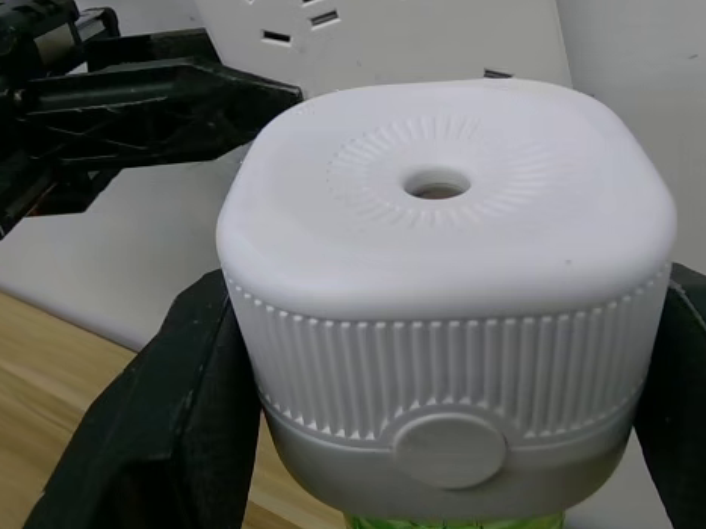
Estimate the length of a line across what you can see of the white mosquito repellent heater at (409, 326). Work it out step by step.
Actual size ≈ 5.0 cm
Edges: (241, 326), (656, 326)
Apparent size = 656 − 241 = 415 px
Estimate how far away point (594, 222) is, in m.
0.065
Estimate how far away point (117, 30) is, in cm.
20.4
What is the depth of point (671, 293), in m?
0.077
